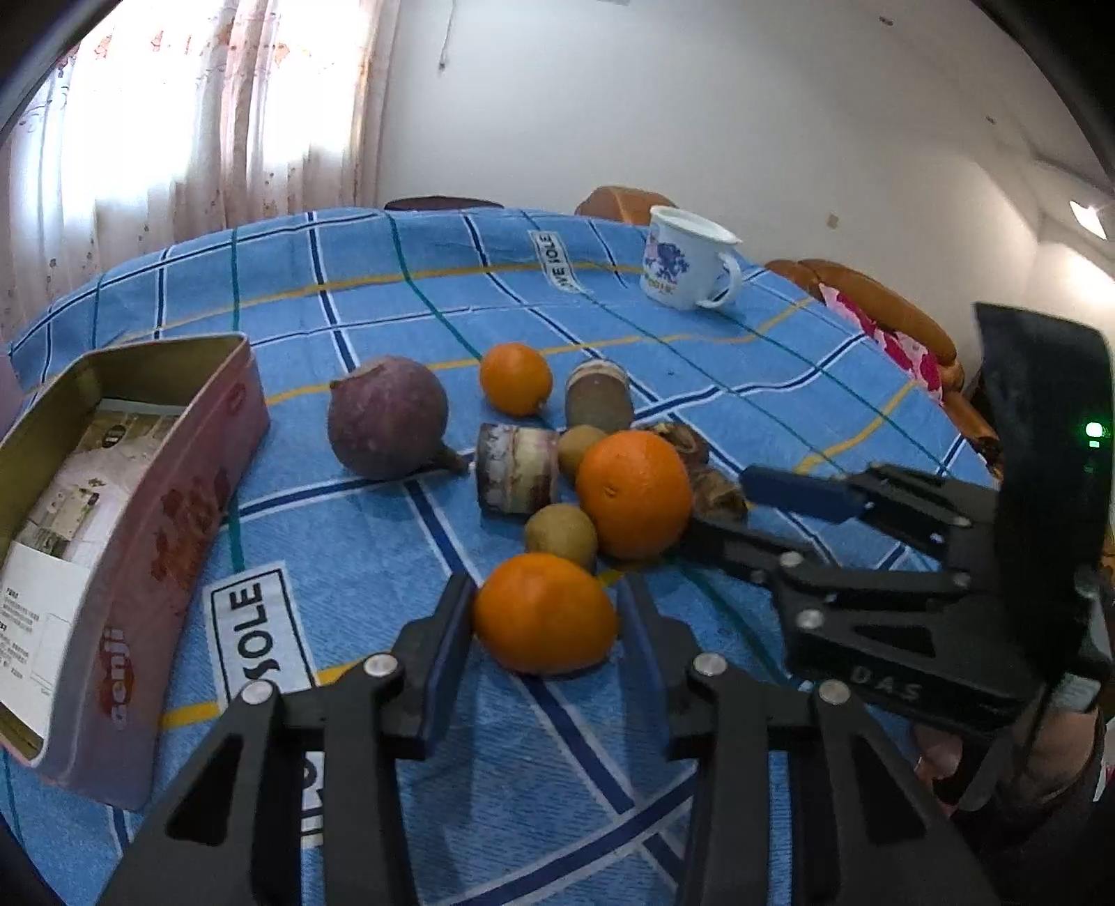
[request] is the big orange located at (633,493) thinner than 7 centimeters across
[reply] Yes.
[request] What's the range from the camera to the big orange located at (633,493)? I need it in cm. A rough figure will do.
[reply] It's roughly 14 centimeters from the lens.
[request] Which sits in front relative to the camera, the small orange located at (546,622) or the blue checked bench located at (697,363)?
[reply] That would be the small orange.
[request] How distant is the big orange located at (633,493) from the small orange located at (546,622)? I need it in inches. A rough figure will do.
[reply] About 2 inches, straight-line.
